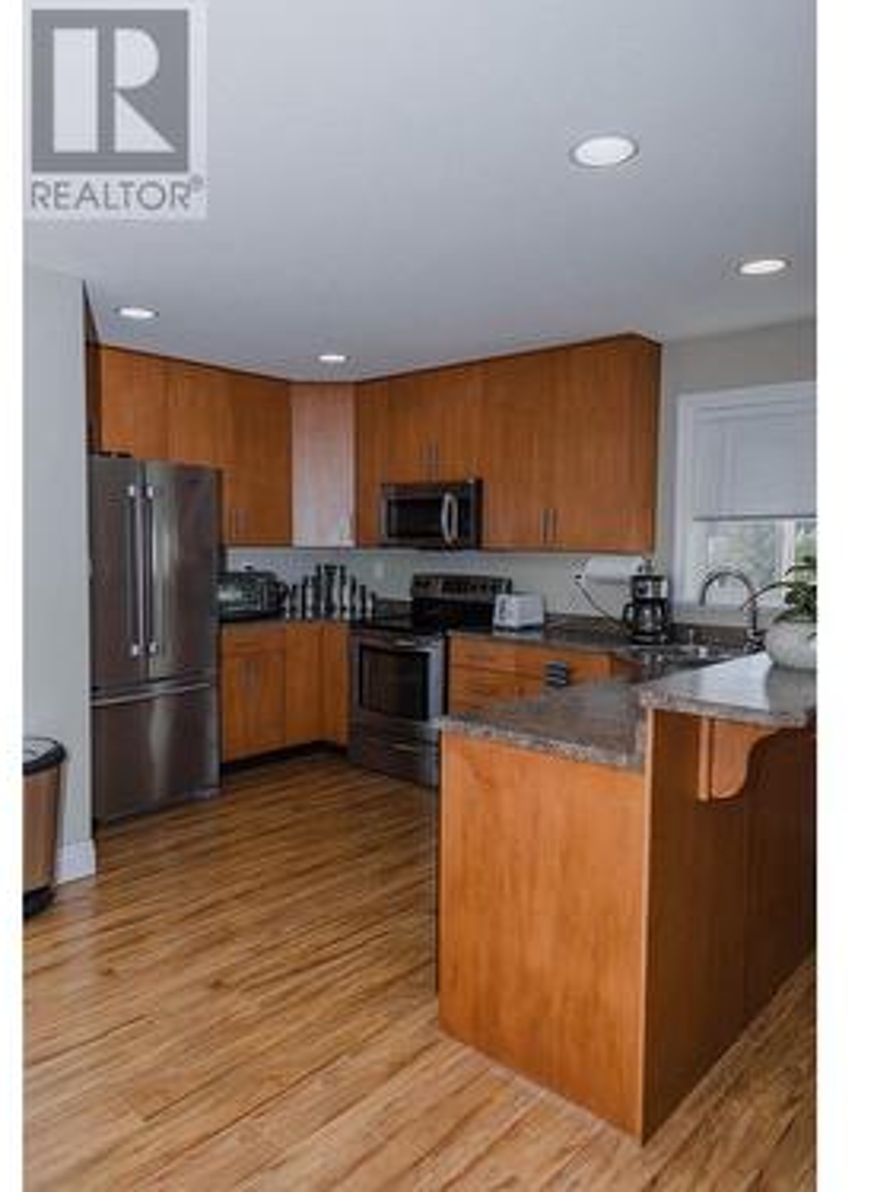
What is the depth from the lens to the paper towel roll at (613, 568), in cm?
425.0
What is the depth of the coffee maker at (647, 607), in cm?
398.6
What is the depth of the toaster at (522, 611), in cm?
446.9
